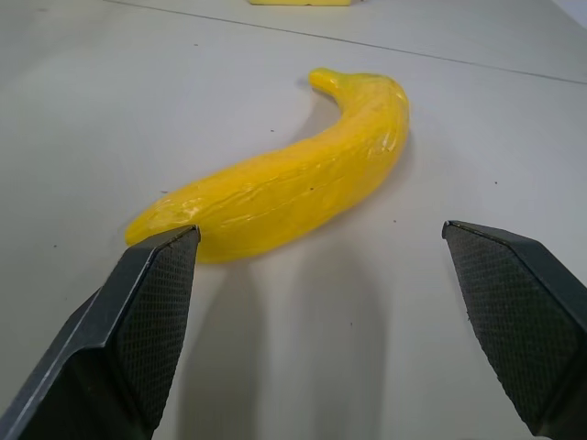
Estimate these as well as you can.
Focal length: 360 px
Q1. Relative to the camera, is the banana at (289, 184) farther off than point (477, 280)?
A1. yes

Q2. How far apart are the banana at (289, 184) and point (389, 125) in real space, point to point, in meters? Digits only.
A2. 0.052

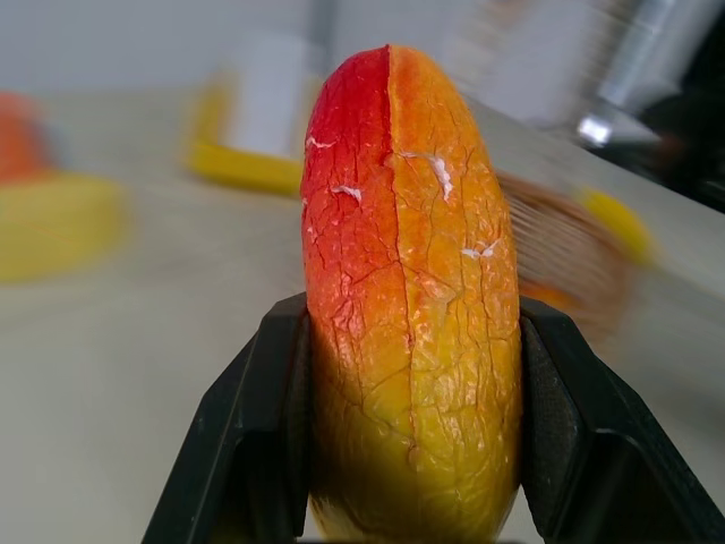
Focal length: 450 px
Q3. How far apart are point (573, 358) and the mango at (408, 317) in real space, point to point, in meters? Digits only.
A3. 0.026

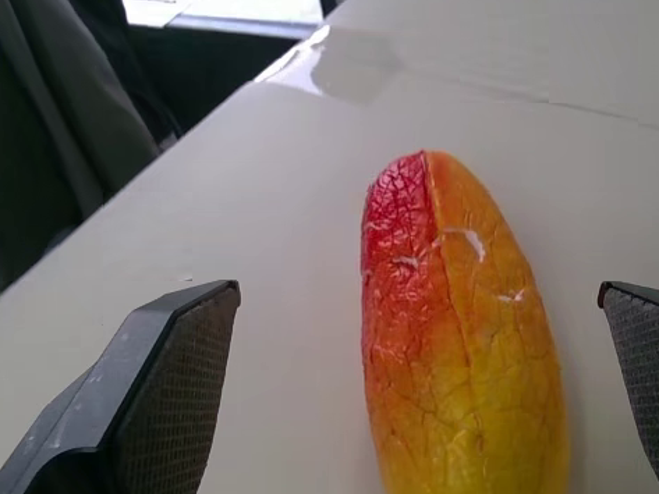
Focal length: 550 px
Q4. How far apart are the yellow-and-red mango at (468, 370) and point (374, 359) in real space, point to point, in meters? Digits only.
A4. 0.028

